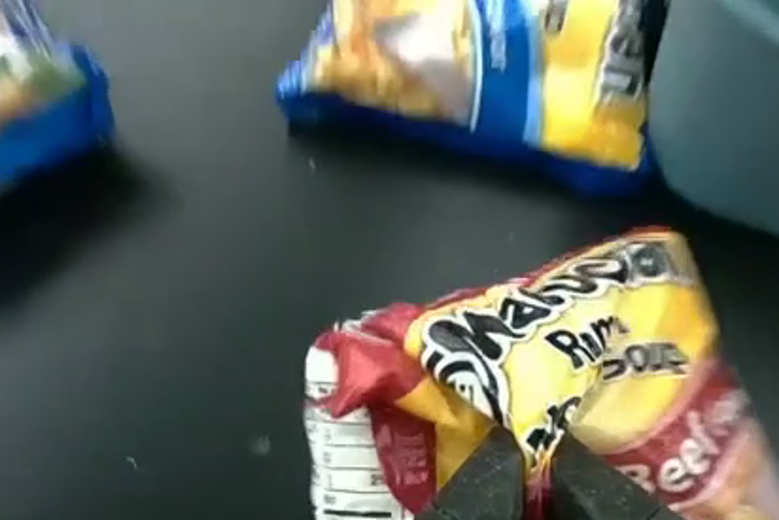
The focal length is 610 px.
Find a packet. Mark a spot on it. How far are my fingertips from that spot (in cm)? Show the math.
Where the fingertips would meet: at (529, 453), depth ~ 11.0 cm
Packet: at (502, 78), depth ~ 18.1 cm
Ahead = object depth - fingertip depth = 18.1 - 11.0 = 7.1 cm
Right of the fingertips ~ -0.1 cm
Down from the fingertips ~ -9.8 cm
Straight-line distance = sqrt(ahead**2 + right**2 + down**2) = sqrt(7.1**2 + (-0.1)**2 + (-9.8)**2) = 12.1 cm
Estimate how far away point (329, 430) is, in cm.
11.8
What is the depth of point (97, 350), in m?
0.174
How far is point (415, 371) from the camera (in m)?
0.109
